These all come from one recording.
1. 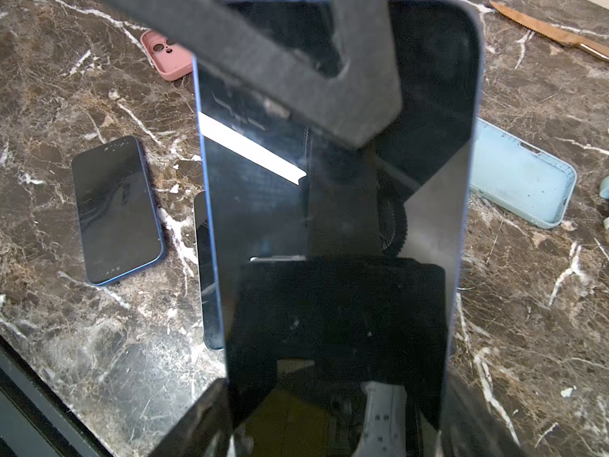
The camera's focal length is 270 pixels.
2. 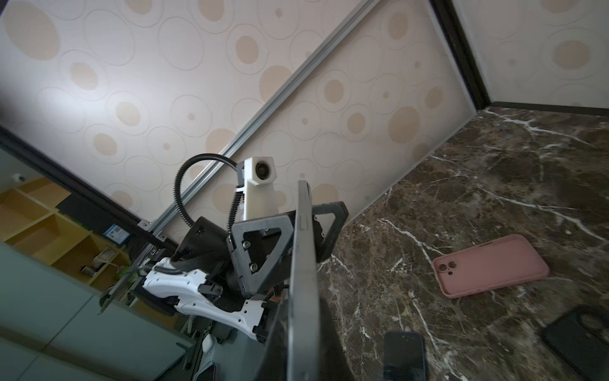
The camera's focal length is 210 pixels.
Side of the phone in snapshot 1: left.
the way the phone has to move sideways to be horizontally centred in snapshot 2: left.
